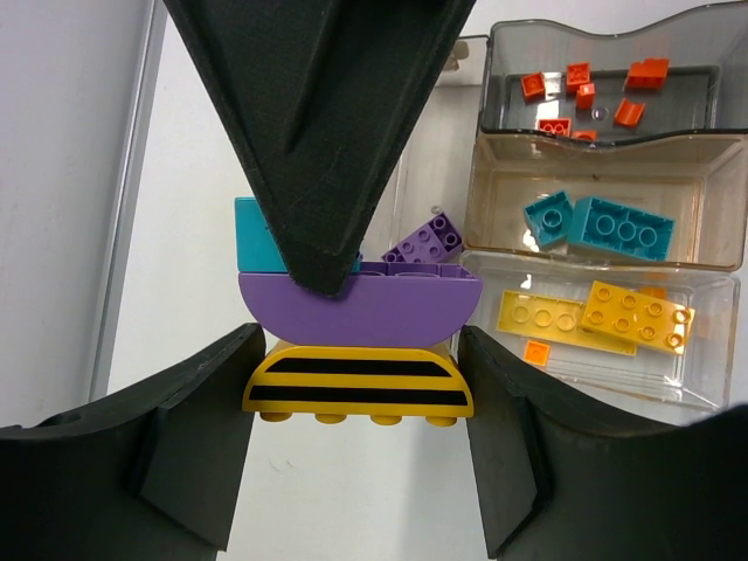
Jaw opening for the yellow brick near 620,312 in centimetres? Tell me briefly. Somewhere near 3.2 cm.
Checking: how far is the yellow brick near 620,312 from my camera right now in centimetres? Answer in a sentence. It's 29.9 cm away.
